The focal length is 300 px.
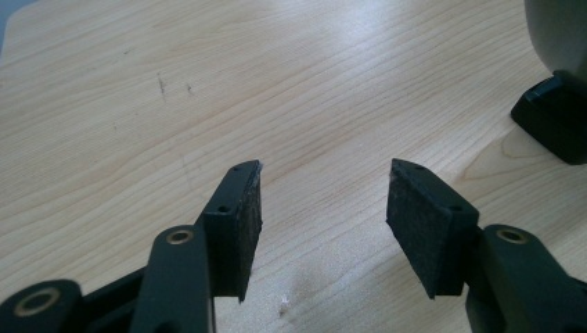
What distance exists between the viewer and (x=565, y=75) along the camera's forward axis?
4.74 inches

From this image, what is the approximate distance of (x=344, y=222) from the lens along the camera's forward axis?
0.514 feet

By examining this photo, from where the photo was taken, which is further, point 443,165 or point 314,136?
point 314,136

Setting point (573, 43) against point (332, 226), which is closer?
point (573, 43)

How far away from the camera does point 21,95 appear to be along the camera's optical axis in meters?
0.27

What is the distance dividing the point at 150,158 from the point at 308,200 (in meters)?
0.11

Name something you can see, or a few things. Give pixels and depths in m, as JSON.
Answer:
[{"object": "stapler", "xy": [553, 125], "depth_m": 0.152}]

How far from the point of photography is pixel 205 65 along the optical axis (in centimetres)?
25.0

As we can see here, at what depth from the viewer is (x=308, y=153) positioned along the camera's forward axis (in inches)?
7.26

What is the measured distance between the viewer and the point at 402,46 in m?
0.22

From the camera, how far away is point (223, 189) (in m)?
0.09

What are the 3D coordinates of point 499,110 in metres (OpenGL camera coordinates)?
(0.124, 0.033, -0.178)

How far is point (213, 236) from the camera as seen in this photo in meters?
0.07

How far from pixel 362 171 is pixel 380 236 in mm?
39

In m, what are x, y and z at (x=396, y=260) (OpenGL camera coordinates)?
(0.049, -0.045, -0.142)

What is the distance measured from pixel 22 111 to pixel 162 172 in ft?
0.56

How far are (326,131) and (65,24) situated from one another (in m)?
0.34

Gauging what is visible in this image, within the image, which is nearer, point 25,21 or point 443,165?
point 443,165
